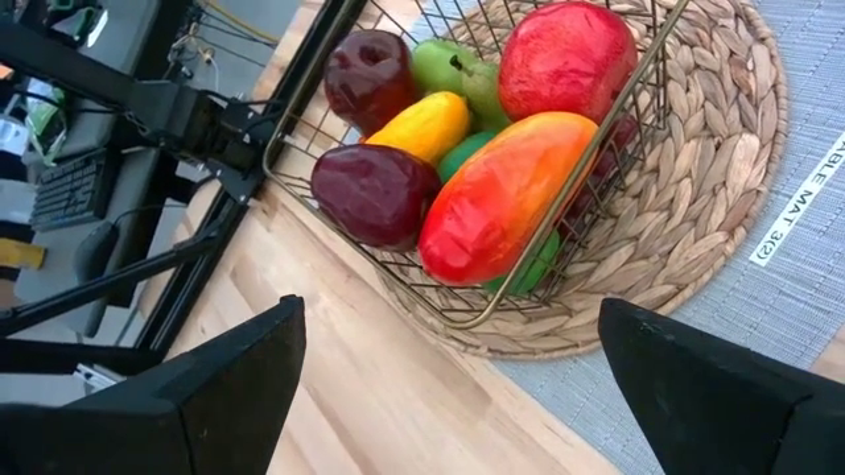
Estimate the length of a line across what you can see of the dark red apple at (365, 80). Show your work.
Actual span: about 7.9 cm
Edges: (332, 108), (407, 47)
Span in the image = sqrt((407 - 332)^2 + (108 - 47)^2) = 97 px
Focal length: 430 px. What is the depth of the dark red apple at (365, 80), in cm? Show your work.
Distance = focal length * actual span / span in the image = 430 * 7.9 / 97 = 35.0 cm
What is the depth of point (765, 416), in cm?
6.3
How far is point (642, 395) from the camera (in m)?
0.09
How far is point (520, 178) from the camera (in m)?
0.22
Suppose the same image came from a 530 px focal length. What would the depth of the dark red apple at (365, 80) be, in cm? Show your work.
Distance = focal length * actual span / span in the image = 530 * 7.9 / 97 = 43.2 cm
